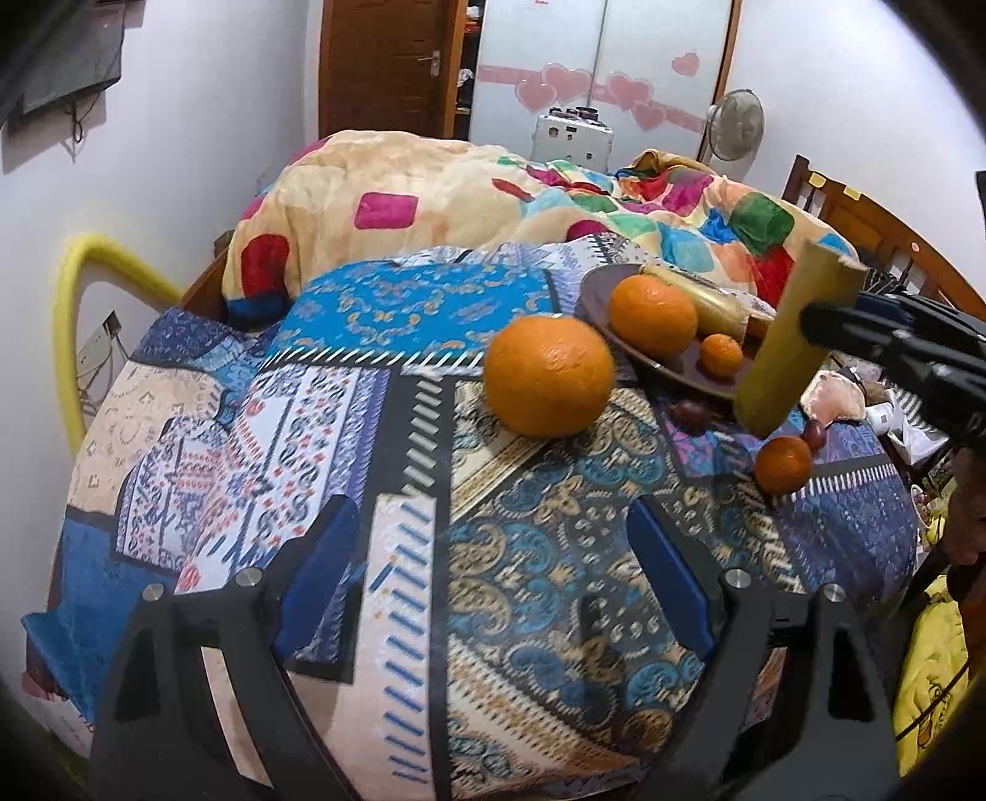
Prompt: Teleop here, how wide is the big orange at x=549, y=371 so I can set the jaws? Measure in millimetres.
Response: 63 mm

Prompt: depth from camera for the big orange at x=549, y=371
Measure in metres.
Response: 0.165 m

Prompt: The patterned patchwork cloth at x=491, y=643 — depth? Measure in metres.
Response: 0.117 m

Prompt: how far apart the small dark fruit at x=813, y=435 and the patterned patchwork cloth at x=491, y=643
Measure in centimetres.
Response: 25.4 cm

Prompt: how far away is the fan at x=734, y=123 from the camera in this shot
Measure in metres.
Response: 1.143 m

